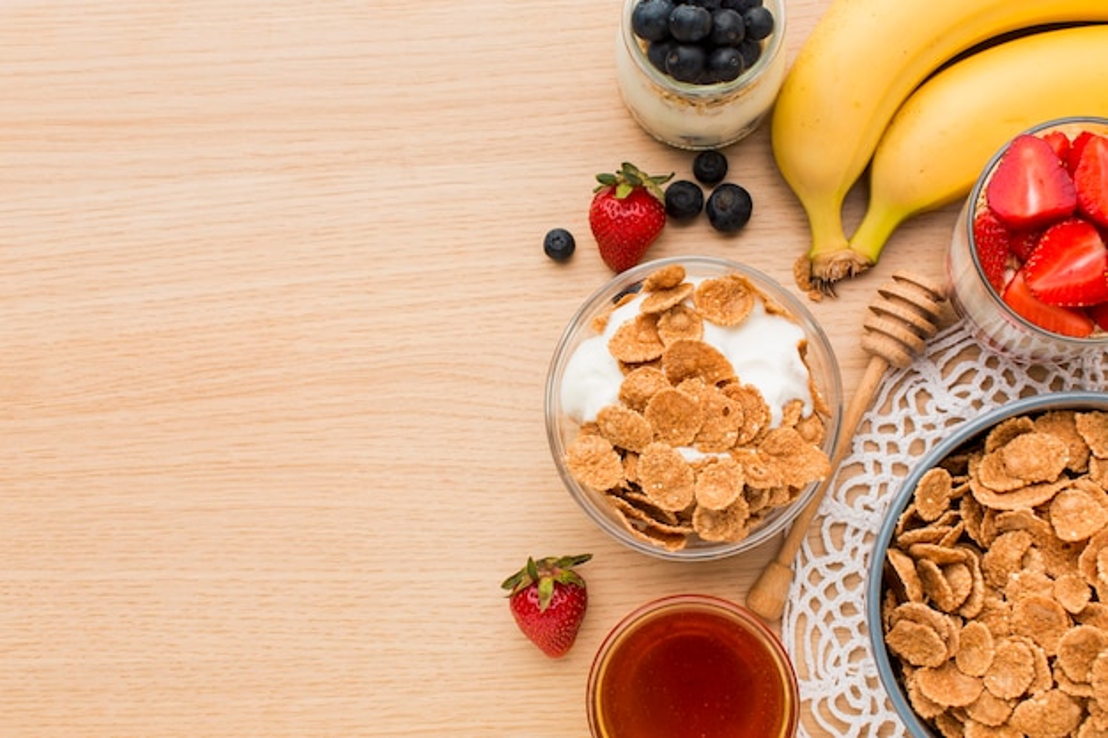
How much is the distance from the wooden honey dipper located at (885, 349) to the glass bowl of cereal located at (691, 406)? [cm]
8.9 cm
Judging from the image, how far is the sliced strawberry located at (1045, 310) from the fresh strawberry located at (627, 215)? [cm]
16.6 cm
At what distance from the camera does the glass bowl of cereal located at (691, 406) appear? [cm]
68.4 cm
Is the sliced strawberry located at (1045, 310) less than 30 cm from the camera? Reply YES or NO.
NO
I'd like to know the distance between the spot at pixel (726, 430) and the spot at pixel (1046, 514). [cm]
12.6 cm
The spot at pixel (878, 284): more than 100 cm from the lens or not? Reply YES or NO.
NO
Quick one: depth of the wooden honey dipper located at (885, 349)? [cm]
71.6 cm
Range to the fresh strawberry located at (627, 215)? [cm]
72.0 cm
